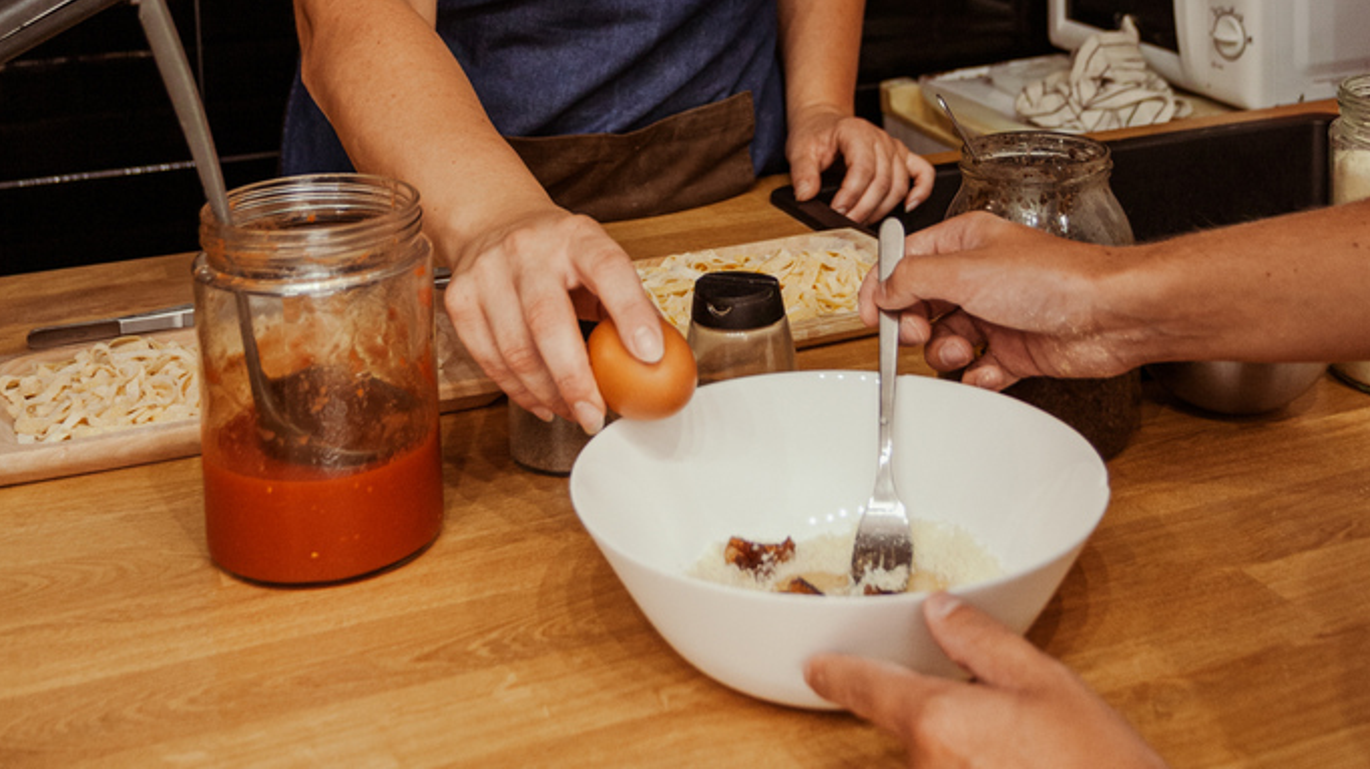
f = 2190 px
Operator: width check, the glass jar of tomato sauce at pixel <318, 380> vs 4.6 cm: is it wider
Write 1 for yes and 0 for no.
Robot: 1
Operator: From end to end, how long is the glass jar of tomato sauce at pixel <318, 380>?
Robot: 18.9 cm
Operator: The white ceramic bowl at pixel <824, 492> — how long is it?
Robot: 24.4 cm
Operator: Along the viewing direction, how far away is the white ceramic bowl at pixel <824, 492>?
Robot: 107.2 cm
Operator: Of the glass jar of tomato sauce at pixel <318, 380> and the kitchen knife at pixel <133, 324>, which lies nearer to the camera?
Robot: the glass jar of tomato sauce
